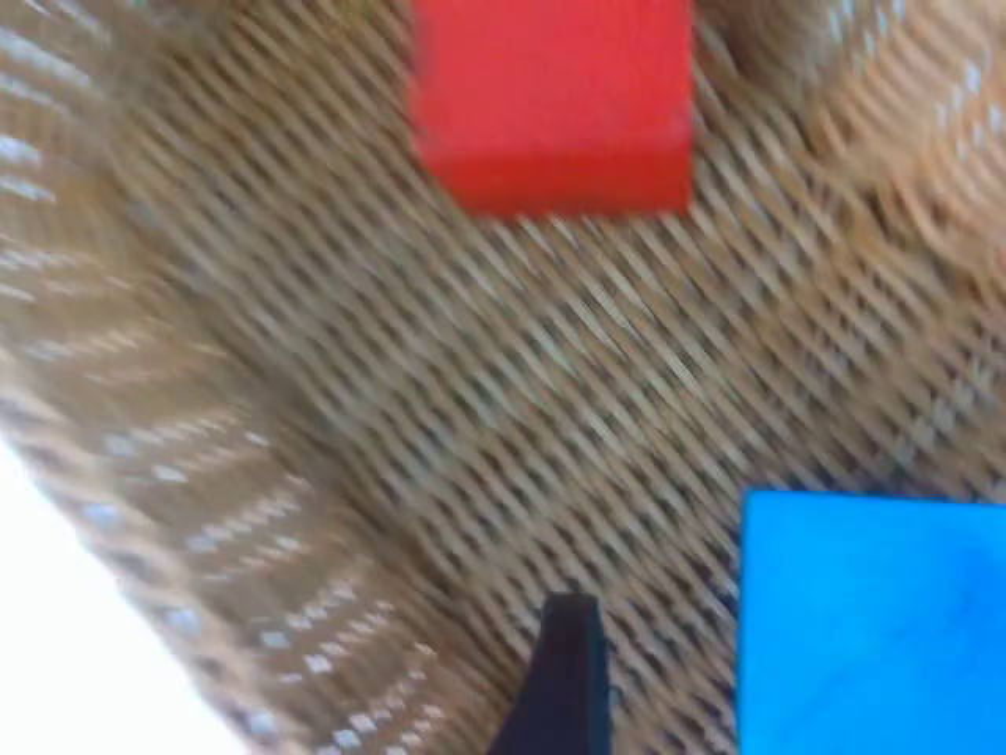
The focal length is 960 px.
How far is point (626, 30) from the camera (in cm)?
18.2
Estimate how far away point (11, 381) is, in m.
0.196
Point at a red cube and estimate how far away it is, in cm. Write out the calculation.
Position in the image: (554, 103)
Opposite edges: (412, 107), (689, 107)
Size in the image = 689 - 412 = 277 px
Actual size ≈ 5.4 cm
Distance = focal length × actual size / size in the image = 960 × 5.4 / 277 = 18.7 cm
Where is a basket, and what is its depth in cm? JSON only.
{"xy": [348, 417], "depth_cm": 24.2}
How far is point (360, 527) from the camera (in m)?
0.234
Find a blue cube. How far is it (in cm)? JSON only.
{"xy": [874, 596], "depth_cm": 17.1}
